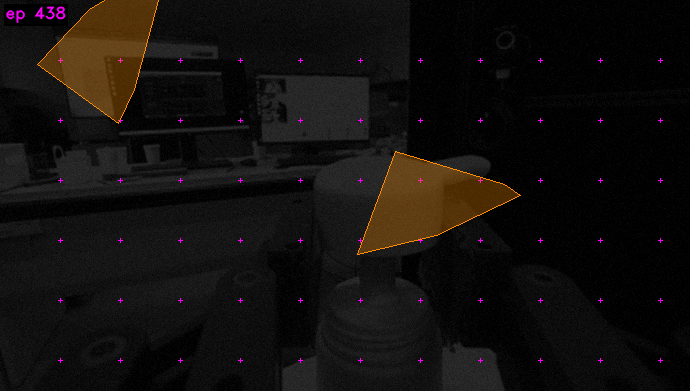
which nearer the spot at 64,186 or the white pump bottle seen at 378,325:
white pump bottle seen at 378,325
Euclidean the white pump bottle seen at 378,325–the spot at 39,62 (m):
5.53
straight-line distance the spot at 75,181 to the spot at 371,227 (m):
1.62
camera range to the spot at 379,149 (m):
1.94
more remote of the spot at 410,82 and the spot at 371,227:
spot at 410,82
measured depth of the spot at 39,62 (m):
4.05
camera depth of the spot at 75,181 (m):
1.33
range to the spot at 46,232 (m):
1.26
